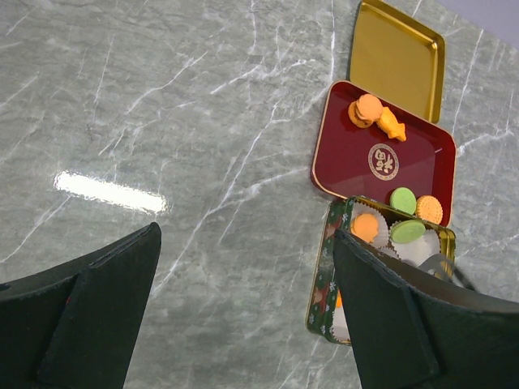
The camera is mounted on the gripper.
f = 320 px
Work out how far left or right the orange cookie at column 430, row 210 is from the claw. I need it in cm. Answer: For the orange cookie at column 430, row 210: 25.7 cm to the right.
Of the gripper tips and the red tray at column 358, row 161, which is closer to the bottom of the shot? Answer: The gripper tips are closer to the bottom edge than the red tray at column 358, row 161.
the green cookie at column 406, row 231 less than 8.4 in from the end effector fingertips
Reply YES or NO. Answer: NO.
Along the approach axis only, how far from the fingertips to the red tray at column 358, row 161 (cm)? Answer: It's 24.5 cm.
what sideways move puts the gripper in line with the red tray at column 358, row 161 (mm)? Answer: My estimate is 144 mm to the right.
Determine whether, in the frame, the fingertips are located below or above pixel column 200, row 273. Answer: In the frame, the fingertips are above pixel column 200, row 273.
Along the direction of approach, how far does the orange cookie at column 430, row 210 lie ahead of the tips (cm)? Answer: 20.3 cm ahead.
